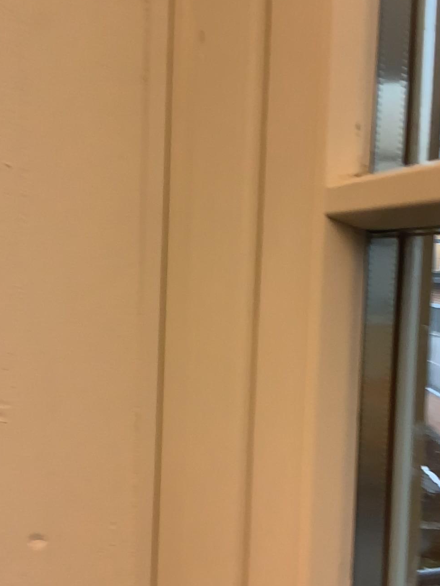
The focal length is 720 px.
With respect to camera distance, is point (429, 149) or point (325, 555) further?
point (429, 149)

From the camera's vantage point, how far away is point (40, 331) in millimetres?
593

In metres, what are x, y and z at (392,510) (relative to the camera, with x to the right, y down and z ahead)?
(0.10, 0.13, 0.43)

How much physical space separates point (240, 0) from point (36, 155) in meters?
0.20

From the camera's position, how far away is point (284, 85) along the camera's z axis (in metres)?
0.45

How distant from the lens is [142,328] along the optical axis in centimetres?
62

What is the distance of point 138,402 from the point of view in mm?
626

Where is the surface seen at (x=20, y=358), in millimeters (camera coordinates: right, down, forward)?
(-161, 53, 588)

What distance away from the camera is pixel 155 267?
62cm

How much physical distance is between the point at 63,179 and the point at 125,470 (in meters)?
0.25

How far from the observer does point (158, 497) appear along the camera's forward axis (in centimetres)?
62

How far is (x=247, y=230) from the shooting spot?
1.60 ft

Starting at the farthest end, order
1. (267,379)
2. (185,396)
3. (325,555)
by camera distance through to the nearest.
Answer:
1. (185,396)
2. (267,379)
3. (325,555)

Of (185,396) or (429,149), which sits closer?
(429,149)

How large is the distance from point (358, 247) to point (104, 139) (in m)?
0.29

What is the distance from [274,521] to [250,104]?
0.27 m

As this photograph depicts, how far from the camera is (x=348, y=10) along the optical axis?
1.30ft

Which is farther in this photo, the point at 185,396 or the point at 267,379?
the point at 185,396

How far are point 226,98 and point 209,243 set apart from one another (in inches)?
4.1

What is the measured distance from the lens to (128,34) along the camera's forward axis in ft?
2.01

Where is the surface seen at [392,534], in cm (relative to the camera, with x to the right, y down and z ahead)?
(10, 15, 43)

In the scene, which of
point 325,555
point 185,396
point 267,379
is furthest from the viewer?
point 185,396

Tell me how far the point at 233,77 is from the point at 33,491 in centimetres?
36
